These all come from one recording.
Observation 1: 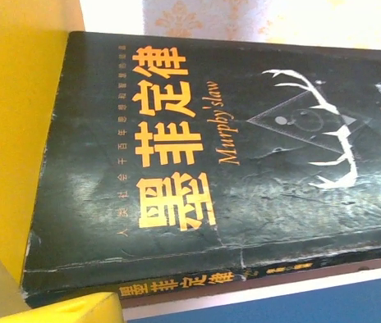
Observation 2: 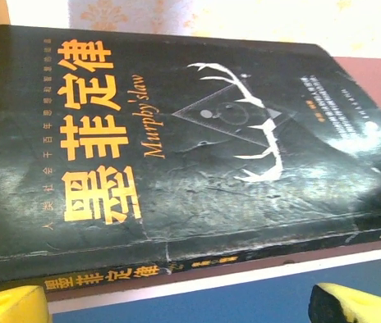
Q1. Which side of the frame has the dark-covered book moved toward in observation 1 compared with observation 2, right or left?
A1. right

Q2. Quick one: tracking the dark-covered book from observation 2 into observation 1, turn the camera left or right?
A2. right

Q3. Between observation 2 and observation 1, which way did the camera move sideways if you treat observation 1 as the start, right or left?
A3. right

